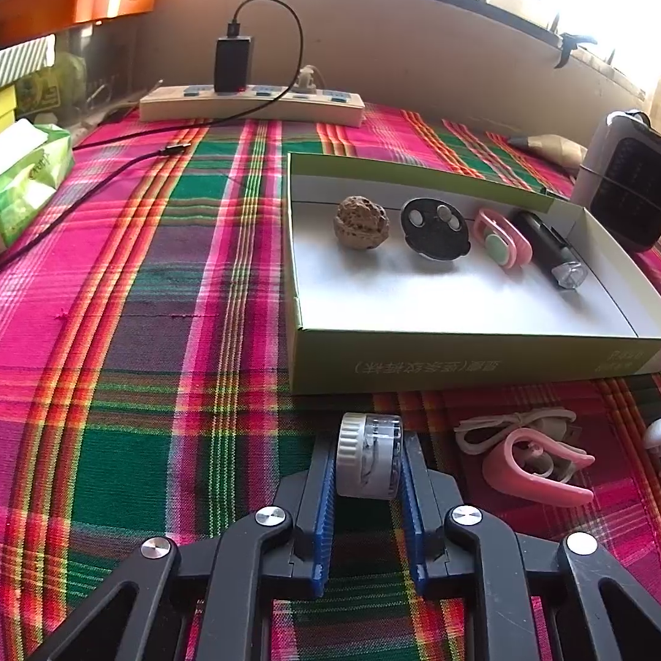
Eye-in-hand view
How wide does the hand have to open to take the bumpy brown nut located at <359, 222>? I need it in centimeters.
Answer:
2.9
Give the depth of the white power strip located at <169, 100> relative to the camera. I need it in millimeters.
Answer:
303
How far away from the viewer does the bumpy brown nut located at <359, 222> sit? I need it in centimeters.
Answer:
18.8
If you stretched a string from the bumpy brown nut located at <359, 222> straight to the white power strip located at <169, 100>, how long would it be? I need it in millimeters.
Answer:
312
